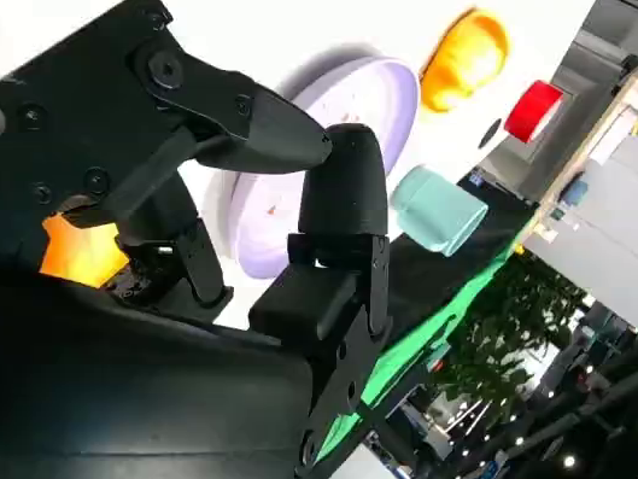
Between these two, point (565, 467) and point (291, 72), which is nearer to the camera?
point (291, 72)

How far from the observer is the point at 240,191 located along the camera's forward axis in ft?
0.975

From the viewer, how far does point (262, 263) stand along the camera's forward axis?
378mm

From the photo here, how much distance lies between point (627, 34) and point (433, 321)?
174.3 cm

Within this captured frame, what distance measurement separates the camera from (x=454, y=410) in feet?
13.955

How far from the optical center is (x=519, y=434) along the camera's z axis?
4384 mm

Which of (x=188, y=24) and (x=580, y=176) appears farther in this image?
(x=580, y=176)

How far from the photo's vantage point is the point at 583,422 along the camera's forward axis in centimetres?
420.5

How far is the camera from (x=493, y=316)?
4045 millimetres

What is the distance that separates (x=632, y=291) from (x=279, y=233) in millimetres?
2650

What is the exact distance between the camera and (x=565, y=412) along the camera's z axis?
4296mm

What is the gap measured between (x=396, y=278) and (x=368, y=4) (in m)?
0.764

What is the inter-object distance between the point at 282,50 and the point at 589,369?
16.067 ft

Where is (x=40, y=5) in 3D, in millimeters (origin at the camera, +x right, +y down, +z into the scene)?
(-92, -77, 157)

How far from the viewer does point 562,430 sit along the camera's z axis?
426.5 cm

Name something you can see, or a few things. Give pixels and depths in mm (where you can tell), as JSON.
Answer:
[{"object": "mug", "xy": [438, 209], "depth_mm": 554}, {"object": "plate", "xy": [323, 117]}]

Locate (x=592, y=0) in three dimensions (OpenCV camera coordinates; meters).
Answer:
(0.394, -0.344, 0.680)

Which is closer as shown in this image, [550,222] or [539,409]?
[550,222]
